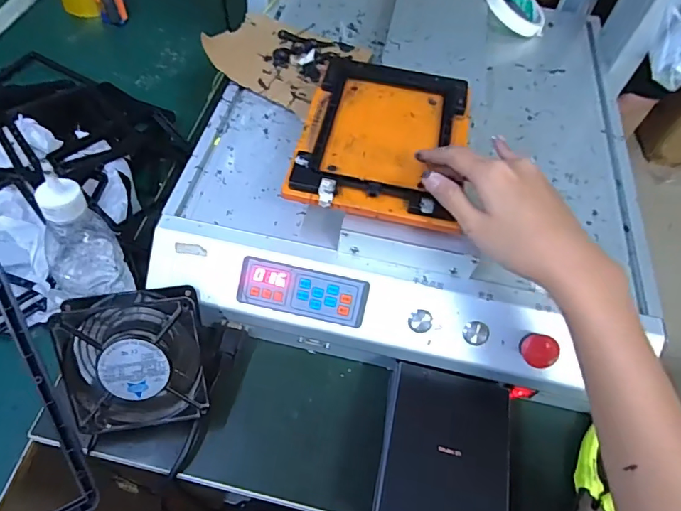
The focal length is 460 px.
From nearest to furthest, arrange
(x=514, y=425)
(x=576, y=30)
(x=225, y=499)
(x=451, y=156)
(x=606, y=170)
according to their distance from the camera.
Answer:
(x=451, y=156), (x=514, y=425), (x=606, y=170), (x=576, y=30), (x=225, y=499)

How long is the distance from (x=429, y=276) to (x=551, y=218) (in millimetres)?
131

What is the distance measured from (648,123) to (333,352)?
1.896 m

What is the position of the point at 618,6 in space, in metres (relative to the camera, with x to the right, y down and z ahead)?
(0.367, -0.329, 0.691)

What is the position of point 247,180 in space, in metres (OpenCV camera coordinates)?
(-0.096, -0.074, 0.469)

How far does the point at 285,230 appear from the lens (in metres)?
0.437

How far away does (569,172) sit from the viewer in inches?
20.73

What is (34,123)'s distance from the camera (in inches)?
21.58

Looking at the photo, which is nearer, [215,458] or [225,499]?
[215,458]

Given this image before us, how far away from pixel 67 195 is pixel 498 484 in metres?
0.416

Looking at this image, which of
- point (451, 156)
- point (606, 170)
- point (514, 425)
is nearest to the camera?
point (451, 156)

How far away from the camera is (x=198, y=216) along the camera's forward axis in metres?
0.435

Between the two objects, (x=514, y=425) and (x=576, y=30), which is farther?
(x=576, y=30)

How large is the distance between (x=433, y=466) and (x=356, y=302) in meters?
0.154

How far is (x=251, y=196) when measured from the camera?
456 millimetres

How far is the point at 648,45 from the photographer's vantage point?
0.626 m

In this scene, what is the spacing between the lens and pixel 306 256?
1.393ft

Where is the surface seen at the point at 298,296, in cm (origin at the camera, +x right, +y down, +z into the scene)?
(-4.0, 3.9, 41.7)

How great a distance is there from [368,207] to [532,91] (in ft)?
1.119

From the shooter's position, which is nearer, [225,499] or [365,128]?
[365,128]

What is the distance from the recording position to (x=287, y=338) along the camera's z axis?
0.472 metres

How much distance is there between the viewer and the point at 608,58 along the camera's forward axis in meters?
0.669

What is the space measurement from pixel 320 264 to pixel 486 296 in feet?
0.490
